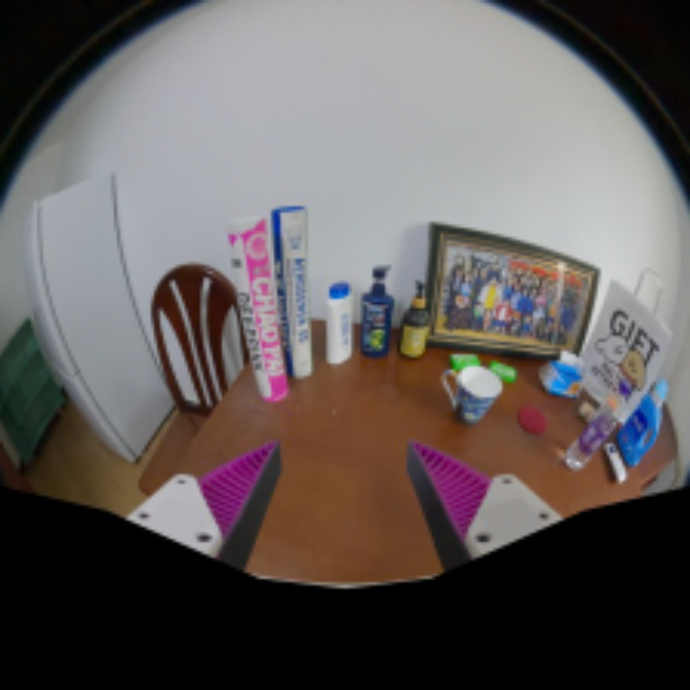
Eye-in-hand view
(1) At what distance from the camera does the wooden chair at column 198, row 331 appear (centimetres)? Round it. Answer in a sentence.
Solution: The range from the camera to the wooden chair at column 198, row 331 is 83 centimetres.
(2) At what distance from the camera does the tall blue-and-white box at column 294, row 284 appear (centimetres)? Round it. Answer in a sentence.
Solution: The range from the camera to the tall blue-and-white box at column 294, row 284 is 51 centimetres.
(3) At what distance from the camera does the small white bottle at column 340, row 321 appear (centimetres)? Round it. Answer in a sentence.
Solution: The range from the camera to the small white bottle at column 340, row 321 is 63 centimetres.
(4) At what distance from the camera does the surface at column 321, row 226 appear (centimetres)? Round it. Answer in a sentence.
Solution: The range from the camera to the surface at column 321, row 226 is 71 centimetres.
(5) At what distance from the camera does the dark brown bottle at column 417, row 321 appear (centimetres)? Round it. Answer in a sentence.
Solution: The range from the camera to the dark brown bottle at column 417, row 321 is 65 centimetres.
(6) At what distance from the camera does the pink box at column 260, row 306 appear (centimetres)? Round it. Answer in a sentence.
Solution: The range from the camera to the pink box at column 260, row 306 is 45 centimetres.
